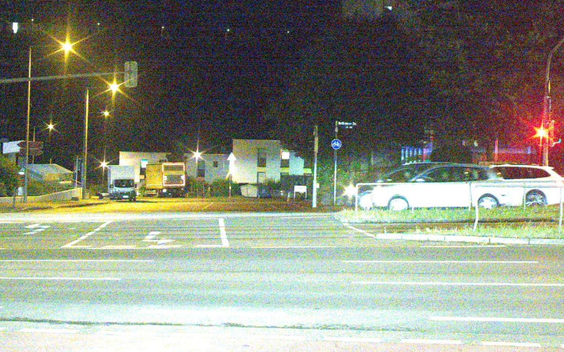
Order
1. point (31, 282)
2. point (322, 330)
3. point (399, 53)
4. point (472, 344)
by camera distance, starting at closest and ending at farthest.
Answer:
point (472, 344) → point (322, 330) → point (31, 282) → point (399, 53)

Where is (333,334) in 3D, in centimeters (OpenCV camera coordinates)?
(48, 149, 1230)

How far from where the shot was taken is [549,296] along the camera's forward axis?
1580 centimetres

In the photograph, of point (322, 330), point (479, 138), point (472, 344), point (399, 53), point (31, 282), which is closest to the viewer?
point (472, 344)

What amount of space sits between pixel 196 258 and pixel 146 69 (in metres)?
32.8

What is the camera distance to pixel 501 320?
13539 millimetres

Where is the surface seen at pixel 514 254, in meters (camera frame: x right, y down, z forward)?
(3.85, 1.30, 21.55)

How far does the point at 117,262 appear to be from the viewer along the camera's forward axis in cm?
2029

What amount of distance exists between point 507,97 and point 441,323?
38.7m

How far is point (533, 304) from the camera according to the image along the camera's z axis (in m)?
15.0

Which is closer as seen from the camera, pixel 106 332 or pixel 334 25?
pixel 106 332

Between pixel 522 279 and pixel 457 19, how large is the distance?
35.7 meters

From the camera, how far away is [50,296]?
595 inches

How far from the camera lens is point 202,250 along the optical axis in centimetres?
2295

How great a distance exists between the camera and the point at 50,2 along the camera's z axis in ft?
104

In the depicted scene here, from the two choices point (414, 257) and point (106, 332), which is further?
point (414, 257)

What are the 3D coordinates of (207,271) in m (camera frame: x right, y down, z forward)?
(-1.07, 1.38, 18.84)

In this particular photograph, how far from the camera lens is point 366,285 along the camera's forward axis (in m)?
16.8

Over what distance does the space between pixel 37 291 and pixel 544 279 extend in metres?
6.87

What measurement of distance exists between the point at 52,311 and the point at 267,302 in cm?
251

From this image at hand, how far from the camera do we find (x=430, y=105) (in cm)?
5372

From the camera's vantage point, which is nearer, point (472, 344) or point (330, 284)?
point (472, 344)

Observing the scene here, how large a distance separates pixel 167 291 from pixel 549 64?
38.1 m
